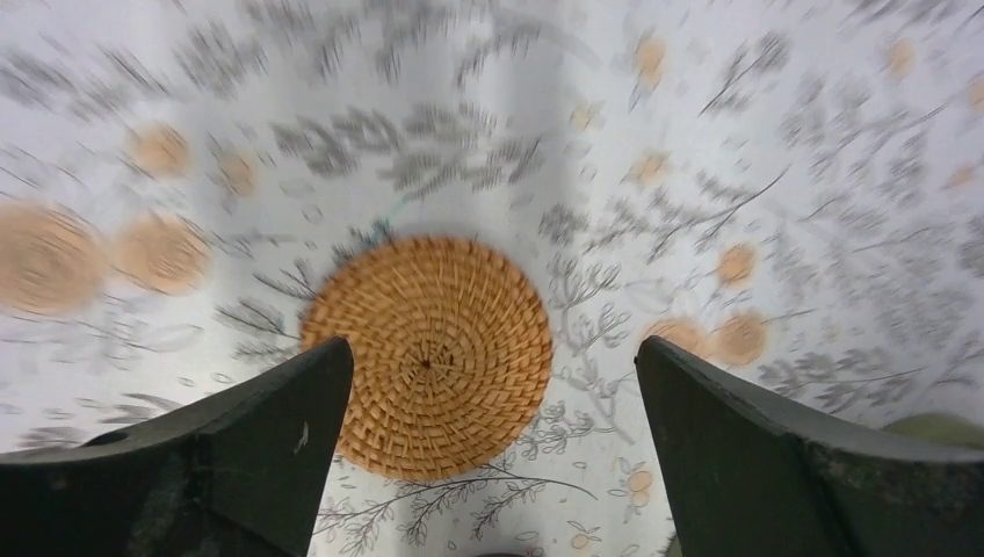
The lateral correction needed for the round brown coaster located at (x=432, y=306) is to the left.
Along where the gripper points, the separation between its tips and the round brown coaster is 5 centimetres.
